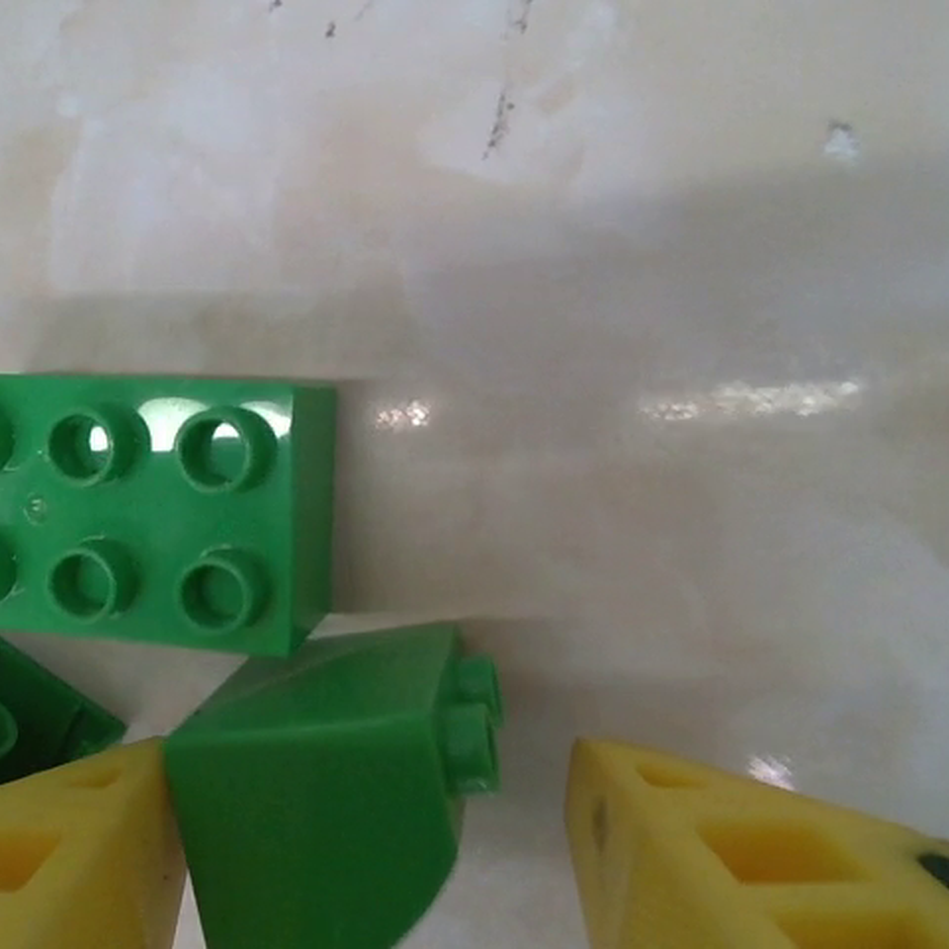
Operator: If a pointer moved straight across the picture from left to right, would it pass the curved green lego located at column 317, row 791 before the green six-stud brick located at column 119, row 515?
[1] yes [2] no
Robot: 2
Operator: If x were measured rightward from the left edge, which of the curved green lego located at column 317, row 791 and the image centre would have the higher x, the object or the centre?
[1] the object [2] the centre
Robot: 2
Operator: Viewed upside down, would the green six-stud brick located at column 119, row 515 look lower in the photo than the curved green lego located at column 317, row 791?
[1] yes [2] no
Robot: 1
